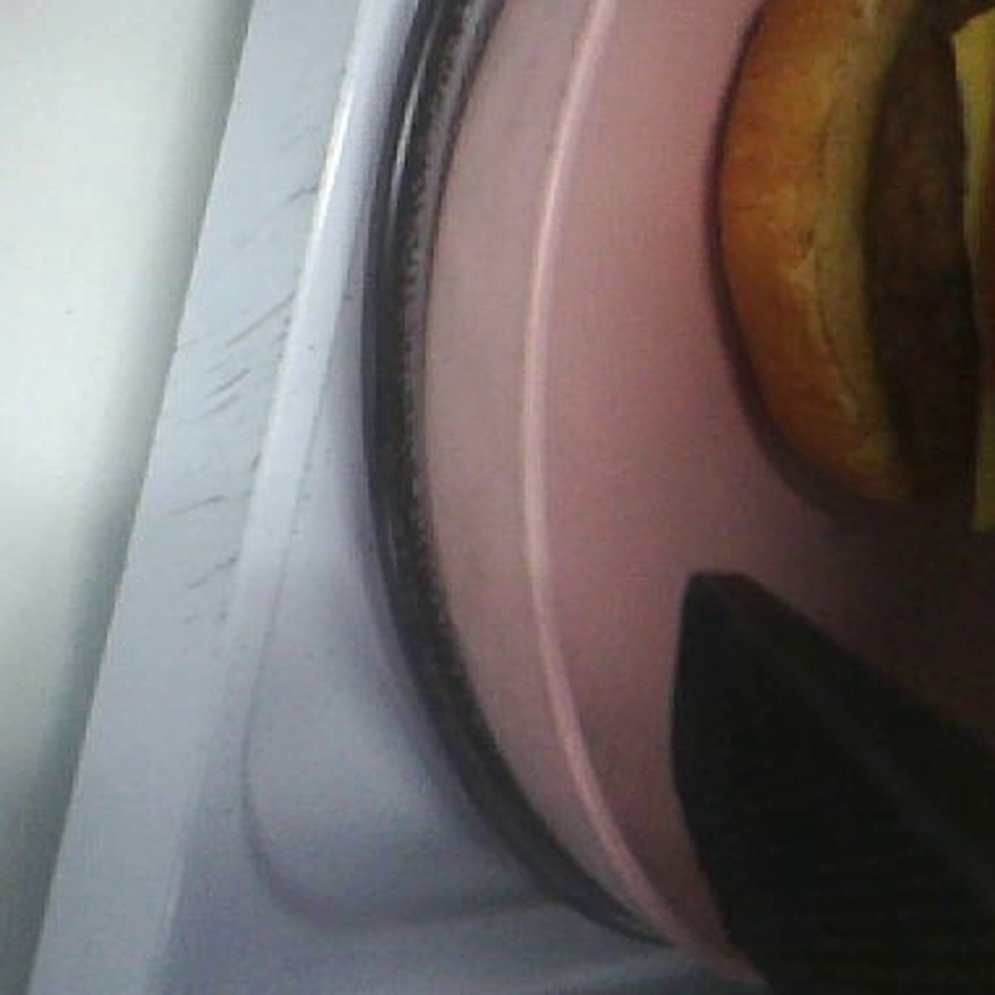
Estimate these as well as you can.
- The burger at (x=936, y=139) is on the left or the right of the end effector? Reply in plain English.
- My answer: right.
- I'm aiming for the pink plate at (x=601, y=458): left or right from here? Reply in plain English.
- Right.
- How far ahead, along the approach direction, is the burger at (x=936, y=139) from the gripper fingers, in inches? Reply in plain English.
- 3.3 inches or so.
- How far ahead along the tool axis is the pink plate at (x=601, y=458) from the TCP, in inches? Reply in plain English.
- Approximately 3.4 inches.
